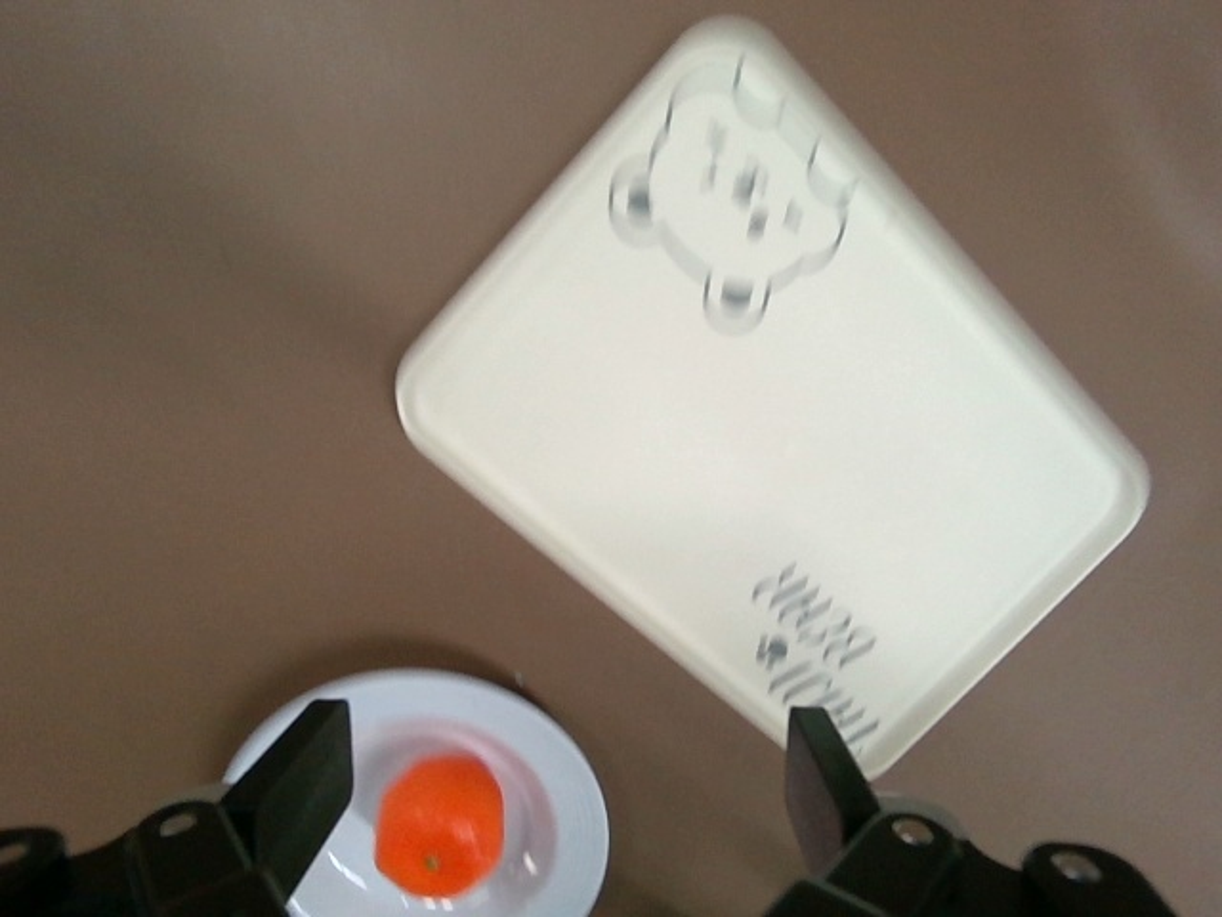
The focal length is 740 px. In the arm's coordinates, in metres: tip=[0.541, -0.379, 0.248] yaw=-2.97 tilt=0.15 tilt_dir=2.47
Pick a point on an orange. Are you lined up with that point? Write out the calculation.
Orange: at (442, 828)
Where the gripper would land: (551, 491)
Offset right in the picture ≈ -0.067 m
Offset up in the picture ≈ -0.173 m
Picture right, in the arm's axes = (cos(yaw), sin(yaw)) = (cos(-2.97), sin(-2.97)) = (-0.985, -0.171)
Picture up, in the arm's axes = (-sin(yaw), cos(yaw)) = (0.171, -0.985)
Move = offset right × picture right + offset up × picture up = -0.067 × (-0.985, -0.171) + (-0.173) × (0.171, -0.985) = (0.036, 0.182) m
New position = tip + move = (0.541, -0.379) + (0.036, 0.182) = (0.577, -0.197) m
Length of the move = √(0.036² + 0.182²) = 0.186 m
Lined up (within 0.02 m)? 0.186 ≥ 0.02, so no
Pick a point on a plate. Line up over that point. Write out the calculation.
Plate: at (556, 791)
Where the gripper would land: (551, 491)
Offset right in the picture ≈ -0.004 m
Offset up in the picture ≈ -0.172 m
Picture right, in the arm's axes = (cos(yaw), sin(yaw)) = (cos(-2.97), sin(-2.97)) = (-0.985, -0.171)
Picture up, in the arm's axes = (-sin(yaw), cos(yaw)) = (0.171, -0.985)
Move = offset right × picture right + offset up × picture up = -0.004 × (-0.985, -0.171) + (-0.172) × (0.171, -0.985) = (-0.025, 0.170) m
New position = tip + move = (0.541, -0.379) + (-0.025, 0.170) = (0.516, -0.209) m
Length of the move = √((-0.025)² + 0.170²) = 0.172 m
Lined up before the move (within 0.02 m)? 0.172 ≥ 0.02, so no
